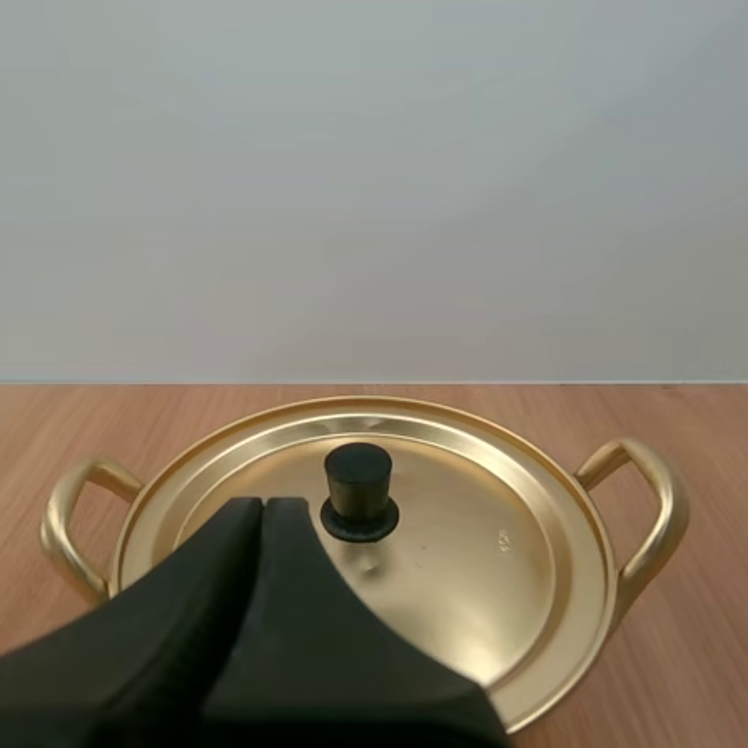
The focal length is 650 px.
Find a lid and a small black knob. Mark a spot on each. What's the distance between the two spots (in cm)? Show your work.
Lid: at (490, 575), depth ≈ 21.0 cm
Small black knob: at (361, 513), depth ≈ 21.6 cm
Gap in the image plane ≈ 4.5 cm
Depth gap = 21.6 − 21.0 = 0.6 cm
Straight-line distance = √(gap in the image plane² + depth gap²) = √(4.5² + 0.6²) = 4.5 cm
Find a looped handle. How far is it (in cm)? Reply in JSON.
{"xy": [101, 471], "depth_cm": 24.1}
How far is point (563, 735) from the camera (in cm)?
23.0
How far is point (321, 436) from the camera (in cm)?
28.8
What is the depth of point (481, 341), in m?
0.43
